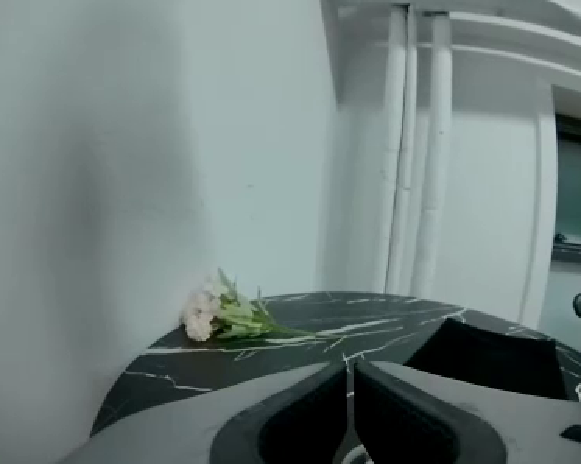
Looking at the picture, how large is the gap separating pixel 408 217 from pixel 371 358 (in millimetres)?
655

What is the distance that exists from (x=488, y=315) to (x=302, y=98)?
920 mm

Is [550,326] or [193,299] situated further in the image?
[550,326]

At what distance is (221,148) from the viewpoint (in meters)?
0.501

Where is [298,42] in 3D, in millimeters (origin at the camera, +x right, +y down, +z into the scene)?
(-2, -651, 705)

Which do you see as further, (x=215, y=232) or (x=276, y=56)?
(x=276, y=56)

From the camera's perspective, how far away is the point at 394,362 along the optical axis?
1.018 feet

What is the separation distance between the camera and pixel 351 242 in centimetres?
108.5

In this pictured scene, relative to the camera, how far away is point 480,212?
2.719 ft

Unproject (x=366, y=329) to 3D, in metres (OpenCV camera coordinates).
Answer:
(0.150, 0.199, 0.436)

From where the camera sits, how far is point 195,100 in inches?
16.39

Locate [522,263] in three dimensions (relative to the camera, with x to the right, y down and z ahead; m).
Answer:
(1.043, 0.133, 0.741)

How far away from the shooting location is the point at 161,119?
1.189 feet

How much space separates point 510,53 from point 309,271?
59.04 inches

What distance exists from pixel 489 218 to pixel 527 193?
0.233 m

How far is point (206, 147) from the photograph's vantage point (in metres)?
0.462

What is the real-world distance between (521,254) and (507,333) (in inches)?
28.42

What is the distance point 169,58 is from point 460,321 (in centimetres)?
76.0

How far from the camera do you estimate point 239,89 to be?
0.514 metres

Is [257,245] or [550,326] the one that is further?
[550,326]

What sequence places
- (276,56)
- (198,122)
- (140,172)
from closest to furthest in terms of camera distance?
(140,172) < (198,122) < (276,56)

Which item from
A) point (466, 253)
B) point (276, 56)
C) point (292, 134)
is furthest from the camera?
point (466, 253)

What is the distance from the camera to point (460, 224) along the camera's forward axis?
86.4cm
